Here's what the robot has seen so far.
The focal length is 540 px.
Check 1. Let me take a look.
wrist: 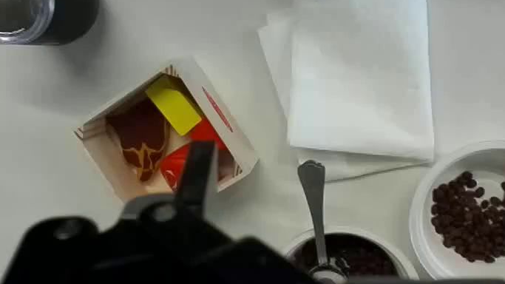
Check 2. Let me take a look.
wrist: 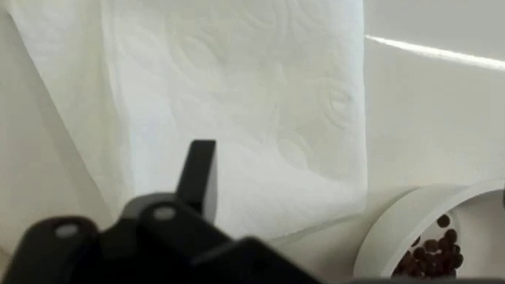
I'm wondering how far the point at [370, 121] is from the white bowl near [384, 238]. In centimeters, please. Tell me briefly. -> Somewhere around 6.7 centimeters.
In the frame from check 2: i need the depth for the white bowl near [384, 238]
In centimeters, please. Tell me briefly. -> The camera is 31.4 centimeters from the white bowl near [384, 238].
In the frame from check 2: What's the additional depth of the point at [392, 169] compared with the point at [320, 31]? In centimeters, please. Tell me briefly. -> It's 5.7 centimeters deeper.
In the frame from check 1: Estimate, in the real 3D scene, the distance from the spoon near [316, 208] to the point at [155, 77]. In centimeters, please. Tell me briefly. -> 20.9 centimeters or so.
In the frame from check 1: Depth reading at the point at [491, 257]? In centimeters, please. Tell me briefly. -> Roughly 55.5 centimeters.
